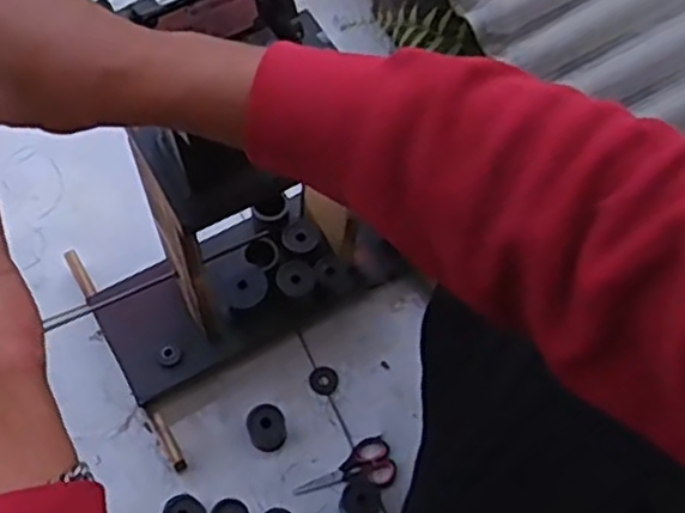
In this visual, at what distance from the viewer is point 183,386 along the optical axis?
3.014ft

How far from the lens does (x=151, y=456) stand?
91.6 cm

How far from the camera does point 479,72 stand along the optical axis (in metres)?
0.394

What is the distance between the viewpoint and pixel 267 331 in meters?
0.981

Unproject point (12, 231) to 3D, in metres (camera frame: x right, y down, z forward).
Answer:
(-0.451, -0.034, 1.061)

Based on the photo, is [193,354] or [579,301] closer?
[579,301]

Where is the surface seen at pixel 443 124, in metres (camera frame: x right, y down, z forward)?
(0.048, -0.063, 0.388)

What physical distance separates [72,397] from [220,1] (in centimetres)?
61.4

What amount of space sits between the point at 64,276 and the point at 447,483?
597 mm

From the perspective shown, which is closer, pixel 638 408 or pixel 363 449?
pixel 638 408

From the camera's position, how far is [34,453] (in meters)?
0.427

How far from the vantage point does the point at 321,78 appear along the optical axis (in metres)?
0.398

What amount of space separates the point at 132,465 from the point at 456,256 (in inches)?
25.24

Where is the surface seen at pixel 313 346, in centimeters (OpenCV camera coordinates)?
(-3.9, 11.4, 99.9)

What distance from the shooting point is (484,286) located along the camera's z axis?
0.411 m

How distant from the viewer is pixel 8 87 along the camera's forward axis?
0.415 meters

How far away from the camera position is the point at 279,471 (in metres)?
0.924

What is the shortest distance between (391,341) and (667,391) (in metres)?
0.637

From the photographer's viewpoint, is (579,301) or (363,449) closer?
(579,301)

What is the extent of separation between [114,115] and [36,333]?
0.146 meters

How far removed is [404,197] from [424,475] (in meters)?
0.312
